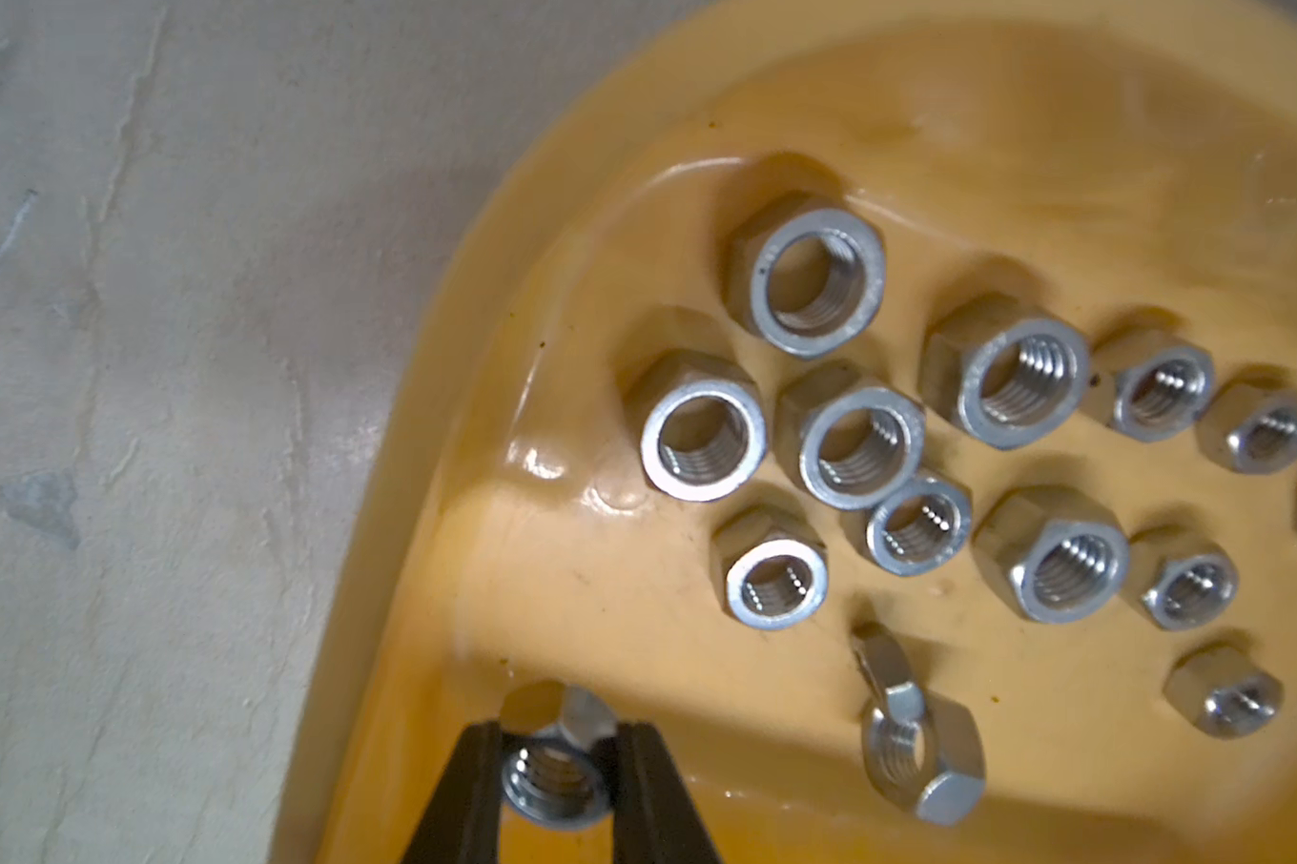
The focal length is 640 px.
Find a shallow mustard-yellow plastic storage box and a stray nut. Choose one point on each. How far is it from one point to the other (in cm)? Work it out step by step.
Shallow mustard-yellow plastic storage box: pixel (1100, 140), depth ≈ 11.1 cm
Stray nut: pixel (1048, 545), depth ≈ 12.6 cm
Gap across the image ≈ 6.9 cm
Depth gap = 12.6 − 11.1 = 1.5 cm
Straight-line distance = √(gap across the image² + depth gap²) = √(6.9² + 1.5²) = 7.1 cm
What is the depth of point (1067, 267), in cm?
12.0
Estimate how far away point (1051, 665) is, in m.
0.15
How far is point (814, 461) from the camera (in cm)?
11.7
